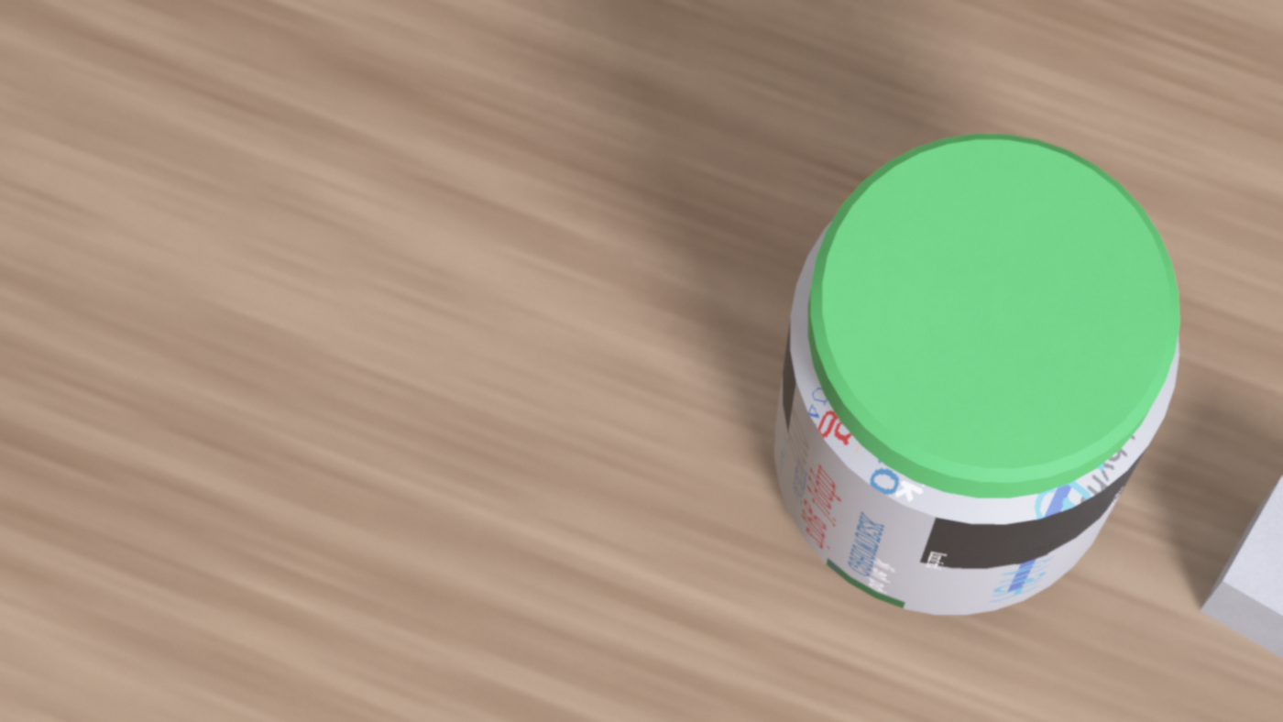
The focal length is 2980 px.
Q1. Give an estimate of the distance between the point at <961, 637> and the jar at <973, 371>. A rough figure will do.
A1. approx. 4 inches

Q2. How far away does the jar at <973, 371> sit from the point where this was shot? A rough figure will do.
A2. approx. 21 inches

Q3. ok so the point at <1088, 281> and the point at <876, 165>, which one is further away from the camera in this shot
A3. the point at <876, 165>

Q4. quick q: the point at <1038, 136> under 60 inches from the cam? (Y/N)
A4. Y

Q5. Quick one: depth of the point at <853, 563>? A rough figure will do.
A5. approx. 24 inches

Q6. What's the z-distance of the point at <775, 359> from the camera? A rough figure will do.
A6. approx. 25 inches

Q7. So is the point at <982, 672> further from the camera than 40 inches, would you say? (Y/N)
A7. N

